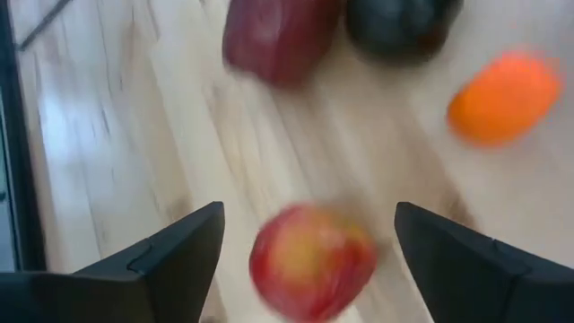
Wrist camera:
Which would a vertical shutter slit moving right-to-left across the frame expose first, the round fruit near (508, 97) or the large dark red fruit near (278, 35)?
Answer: The round fruit
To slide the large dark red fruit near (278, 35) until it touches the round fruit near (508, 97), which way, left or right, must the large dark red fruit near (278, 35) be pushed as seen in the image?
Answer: Right
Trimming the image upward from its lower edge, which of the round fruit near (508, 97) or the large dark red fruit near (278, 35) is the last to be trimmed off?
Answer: The large dark red fruit
